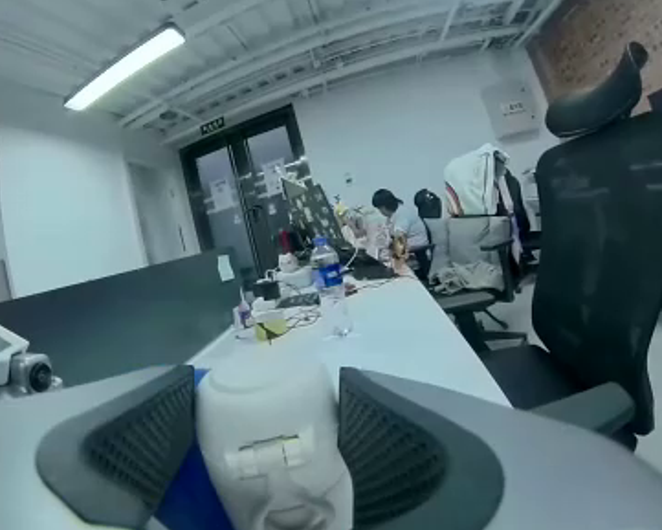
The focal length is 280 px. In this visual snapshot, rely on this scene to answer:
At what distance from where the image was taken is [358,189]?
10.799 ft

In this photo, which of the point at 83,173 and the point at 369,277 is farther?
the point at 83,173

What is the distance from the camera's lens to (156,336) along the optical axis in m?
0.492

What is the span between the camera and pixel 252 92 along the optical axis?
2.946m

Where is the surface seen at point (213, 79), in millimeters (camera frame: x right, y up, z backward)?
(-1123, 1887, -2282)

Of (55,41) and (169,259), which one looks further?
(169,259)

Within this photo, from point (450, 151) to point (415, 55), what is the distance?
4.041 ft

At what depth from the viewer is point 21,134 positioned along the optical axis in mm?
1238

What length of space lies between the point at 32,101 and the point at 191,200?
2585 mm

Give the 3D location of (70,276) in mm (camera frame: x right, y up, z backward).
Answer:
(-2188, -151, -1737)

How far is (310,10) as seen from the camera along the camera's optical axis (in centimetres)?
187.5

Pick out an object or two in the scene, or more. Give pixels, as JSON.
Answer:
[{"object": "white drink container", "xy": [270, 481]}]

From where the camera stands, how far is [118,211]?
236.7 cm

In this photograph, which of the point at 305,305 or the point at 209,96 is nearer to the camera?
the point at 305,305

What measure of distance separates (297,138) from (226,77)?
4.056 ft

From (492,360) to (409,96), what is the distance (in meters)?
3.184

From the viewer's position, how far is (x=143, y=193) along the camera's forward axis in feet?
9.183

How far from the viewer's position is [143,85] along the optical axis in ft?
6.783
